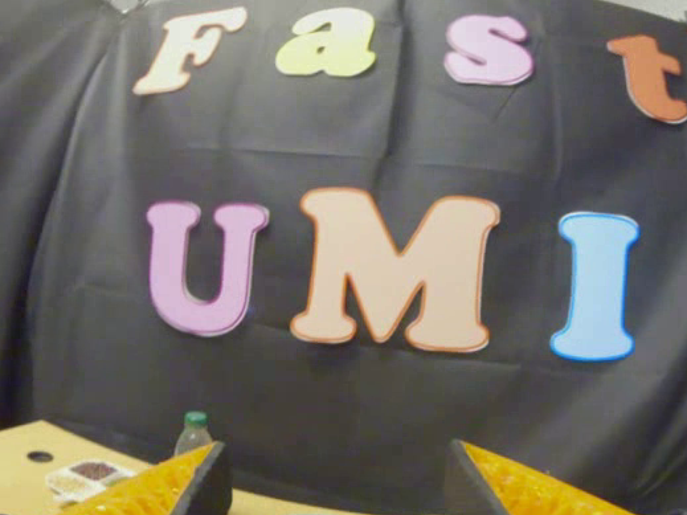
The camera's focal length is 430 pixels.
Operator: Using depth, how far is the small divided dish at column 88, row 475 from point column 685, row 189? (Unit: cm) Number only.
Robot: 129.9
Operator: From the camera's point of view, is point column 156, row 340 or the small divided dish at column 88, row 475 farther away?
Robot: point column 156, row 340
Operator: Say the depth of the bottle at column 192, row 433. (Unit: cm) Number only.
Robot: 52.7
Operator: Give the 3D distance separating the bottle at column 192, row 433 and point column 221, row 25. (Unit: cm) Number only.
Robot: 106.0
